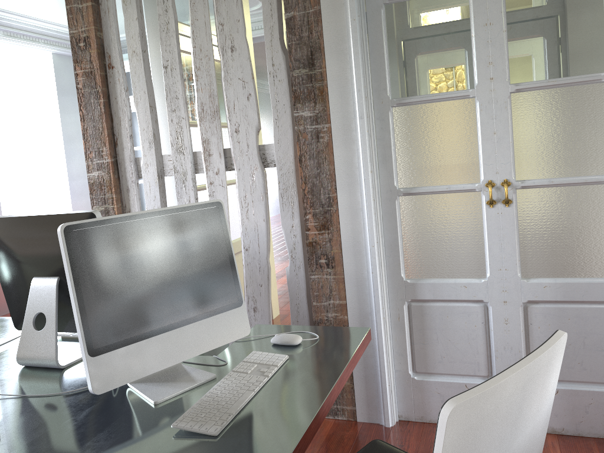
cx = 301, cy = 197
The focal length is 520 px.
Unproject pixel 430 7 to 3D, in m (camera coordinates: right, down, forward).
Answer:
(0.56, -0.84, 2.30)

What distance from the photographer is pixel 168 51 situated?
2.75 m

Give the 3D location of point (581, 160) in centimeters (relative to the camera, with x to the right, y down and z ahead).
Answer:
(116, -15, 216)

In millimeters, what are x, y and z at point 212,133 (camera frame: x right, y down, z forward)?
(-467, -331, 2713)

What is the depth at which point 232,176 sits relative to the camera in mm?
3973

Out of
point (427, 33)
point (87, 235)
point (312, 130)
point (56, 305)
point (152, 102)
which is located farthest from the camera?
point (152, 102)

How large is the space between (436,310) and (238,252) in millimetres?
1908

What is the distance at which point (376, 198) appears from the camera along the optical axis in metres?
2.41

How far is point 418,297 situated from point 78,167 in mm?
5217

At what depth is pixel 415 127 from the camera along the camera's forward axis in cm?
238

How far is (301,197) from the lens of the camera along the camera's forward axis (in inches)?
102

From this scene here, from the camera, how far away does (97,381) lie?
1241 mm

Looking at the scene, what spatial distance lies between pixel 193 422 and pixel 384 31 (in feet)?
6.04

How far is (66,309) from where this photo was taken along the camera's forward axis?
171 centimetres

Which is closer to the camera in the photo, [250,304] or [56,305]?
[56,305]

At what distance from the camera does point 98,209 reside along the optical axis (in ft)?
9.72

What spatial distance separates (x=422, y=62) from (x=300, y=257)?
1.09 m

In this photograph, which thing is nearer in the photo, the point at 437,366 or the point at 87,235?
the point at 87,235

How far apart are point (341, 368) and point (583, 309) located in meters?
1.34

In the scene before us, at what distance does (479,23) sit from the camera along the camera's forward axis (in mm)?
2224

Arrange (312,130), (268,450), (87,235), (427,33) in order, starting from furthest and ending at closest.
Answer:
1. (312,130)
2. (427,33)
3. (87,235)
4. (268,450)

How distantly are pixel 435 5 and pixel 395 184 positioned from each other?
0.81 m
